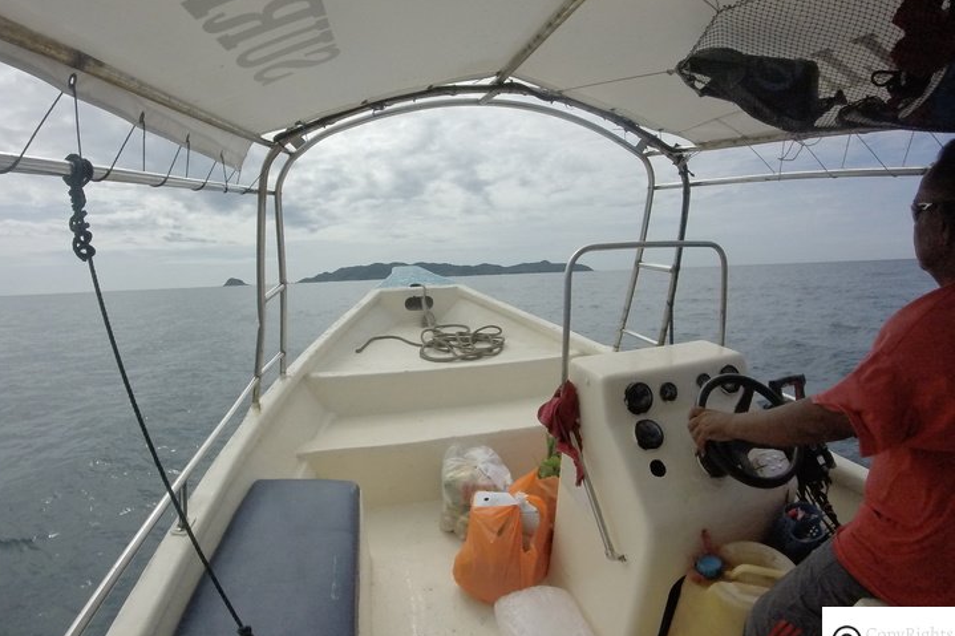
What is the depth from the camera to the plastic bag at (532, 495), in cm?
216.0
